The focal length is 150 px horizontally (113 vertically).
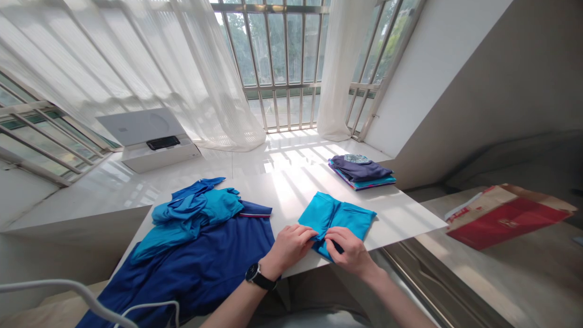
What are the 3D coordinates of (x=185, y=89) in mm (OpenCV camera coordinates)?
(-596, -551, 789)

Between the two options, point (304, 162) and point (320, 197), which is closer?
point (320, 197)

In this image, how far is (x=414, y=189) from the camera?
1236 millimetres

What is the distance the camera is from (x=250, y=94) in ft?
3.17

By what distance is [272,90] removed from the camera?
3.198ft

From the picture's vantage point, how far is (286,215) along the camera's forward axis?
1.575 ft

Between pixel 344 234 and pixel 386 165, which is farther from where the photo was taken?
pixel 386 165

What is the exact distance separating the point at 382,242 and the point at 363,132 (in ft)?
2.87

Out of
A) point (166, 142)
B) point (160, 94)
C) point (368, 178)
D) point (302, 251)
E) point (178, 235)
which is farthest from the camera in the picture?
point (166, 142)

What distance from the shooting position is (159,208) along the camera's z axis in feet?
1.57

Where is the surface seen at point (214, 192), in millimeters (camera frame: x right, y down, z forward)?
(-280, 136, 521)

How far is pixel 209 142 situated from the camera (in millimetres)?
1091

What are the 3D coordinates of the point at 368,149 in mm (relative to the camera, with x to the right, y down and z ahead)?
(534, -130, 1027)

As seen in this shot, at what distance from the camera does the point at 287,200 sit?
525mm

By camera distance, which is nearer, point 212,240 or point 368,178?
point 212,240

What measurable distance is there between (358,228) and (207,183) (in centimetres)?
58.6

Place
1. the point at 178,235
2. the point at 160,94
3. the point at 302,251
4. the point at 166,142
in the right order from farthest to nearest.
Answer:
1. the point at 166,142
2. the point at 160,94
3. the point at 178,235
4. the point at 302,251

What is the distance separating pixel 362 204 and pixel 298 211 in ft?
0.74

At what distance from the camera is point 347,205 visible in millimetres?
491

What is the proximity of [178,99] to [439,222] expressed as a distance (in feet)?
4.58

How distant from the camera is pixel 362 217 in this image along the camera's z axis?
45.2 centimetres

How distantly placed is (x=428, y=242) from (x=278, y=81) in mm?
1360

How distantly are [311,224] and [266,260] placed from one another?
0.523 ft
